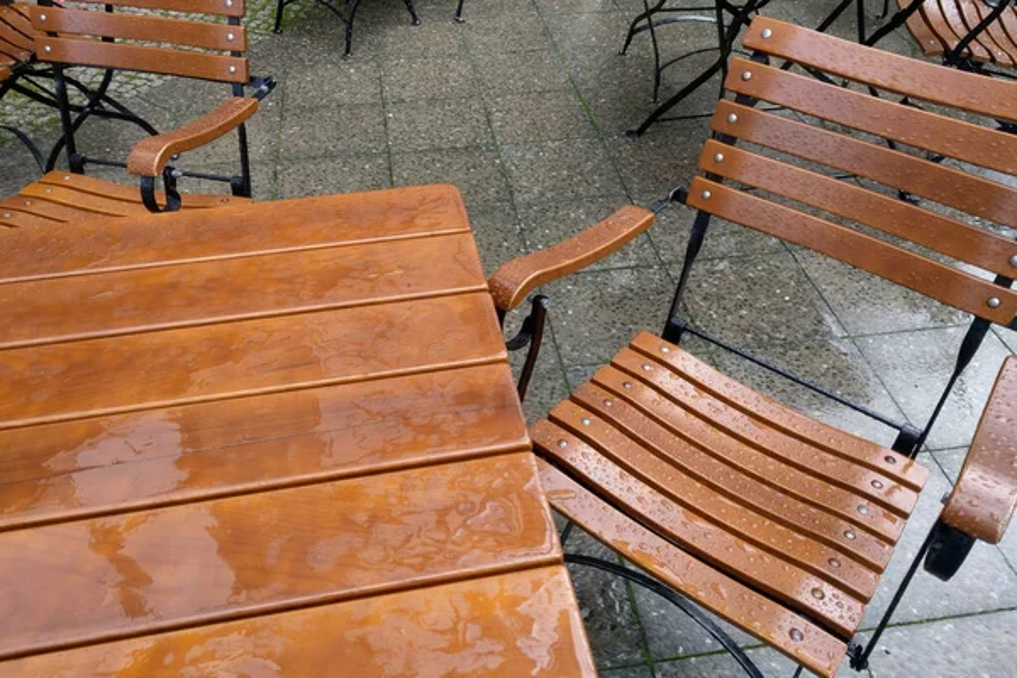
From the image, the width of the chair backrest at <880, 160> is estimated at 0.5 metres.
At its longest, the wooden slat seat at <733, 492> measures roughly 0.4 metres.
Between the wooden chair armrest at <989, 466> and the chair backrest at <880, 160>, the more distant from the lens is the chair backrest.
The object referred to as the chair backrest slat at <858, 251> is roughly 0.4 metres long.
